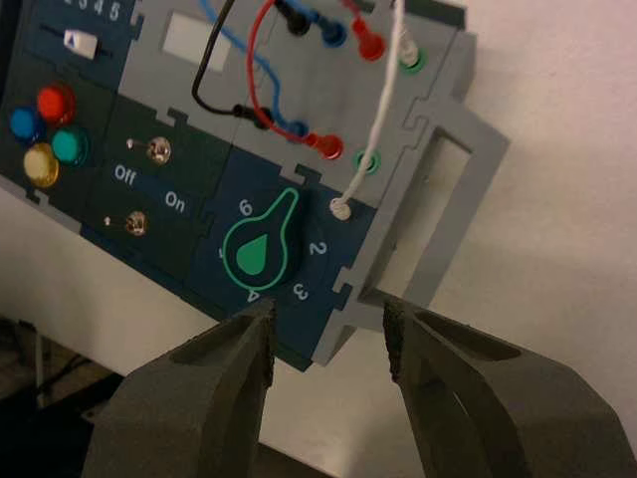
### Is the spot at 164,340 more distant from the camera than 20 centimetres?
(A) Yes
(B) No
(A)

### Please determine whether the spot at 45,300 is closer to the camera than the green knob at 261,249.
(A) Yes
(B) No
(B)

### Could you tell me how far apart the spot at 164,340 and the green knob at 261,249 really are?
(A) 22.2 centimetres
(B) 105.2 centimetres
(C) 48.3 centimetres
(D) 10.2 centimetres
(A)

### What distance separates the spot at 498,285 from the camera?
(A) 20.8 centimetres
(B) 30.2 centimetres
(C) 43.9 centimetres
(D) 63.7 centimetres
(B)

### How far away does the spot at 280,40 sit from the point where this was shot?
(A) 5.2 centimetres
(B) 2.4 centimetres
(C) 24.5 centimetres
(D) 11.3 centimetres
(C)

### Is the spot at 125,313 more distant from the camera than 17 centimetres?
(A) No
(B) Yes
(B)

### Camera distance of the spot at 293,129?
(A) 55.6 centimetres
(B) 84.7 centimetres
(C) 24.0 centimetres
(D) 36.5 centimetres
(C)

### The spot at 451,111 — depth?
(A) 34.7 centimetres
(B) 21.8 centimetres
(B)

